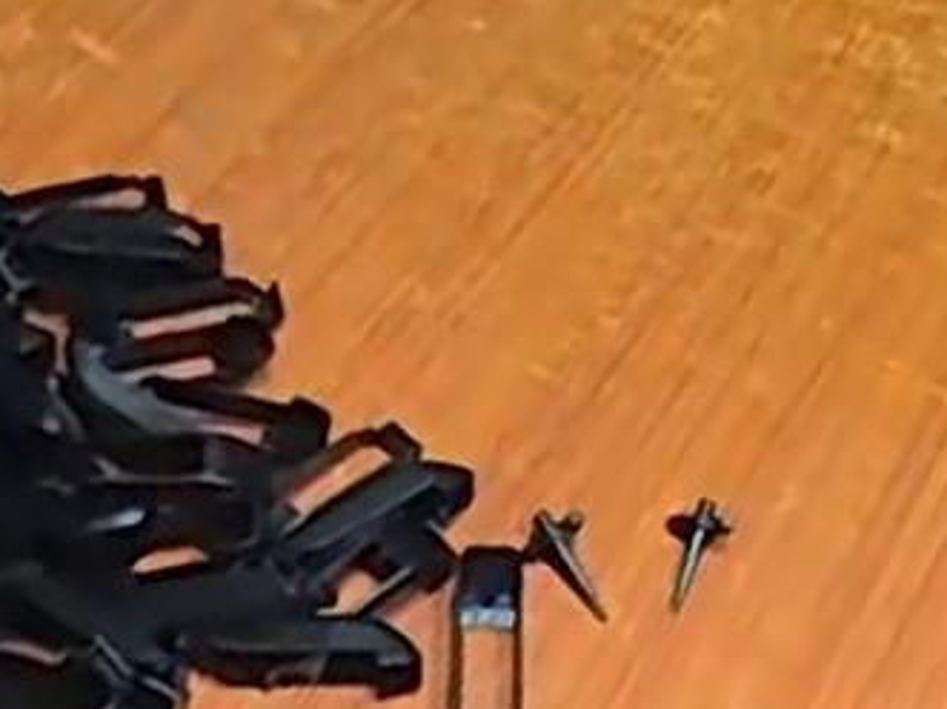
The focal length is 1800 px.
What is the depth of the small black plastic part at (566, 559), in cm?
45.2
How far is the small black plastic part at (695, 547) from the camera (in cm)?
45.7
